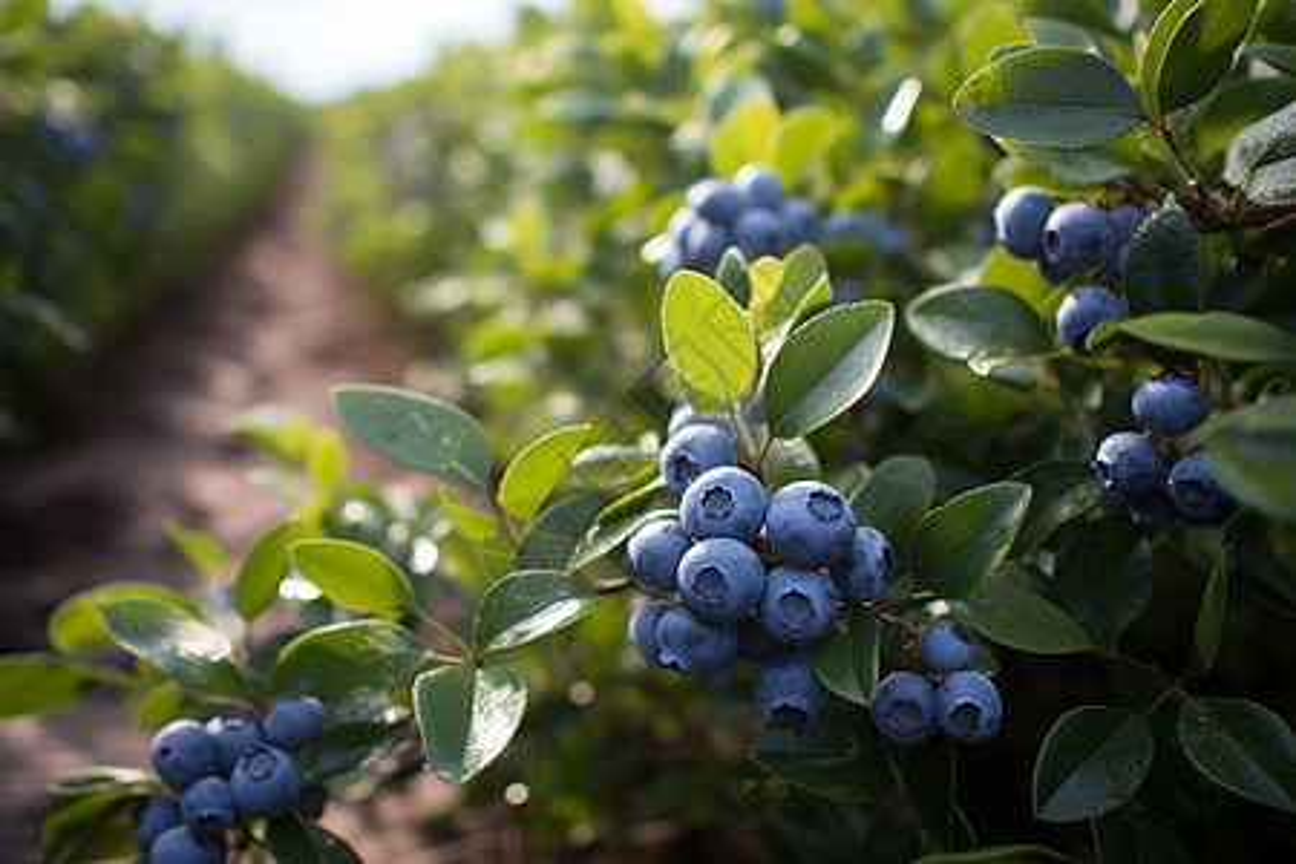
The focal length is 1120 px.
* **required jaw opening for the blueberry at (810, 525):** 0.6 inches
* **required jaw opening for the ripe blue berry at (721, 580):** 0.6 inches
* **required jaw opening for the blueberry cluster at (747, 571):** 1.7 inches
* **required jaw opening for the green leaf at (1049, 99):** 0.7 inches
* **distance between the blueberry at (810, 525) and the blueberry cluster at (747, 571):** 0.5 inches
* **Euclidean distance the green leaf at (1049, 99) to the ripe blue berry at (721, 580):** 4.5 inches
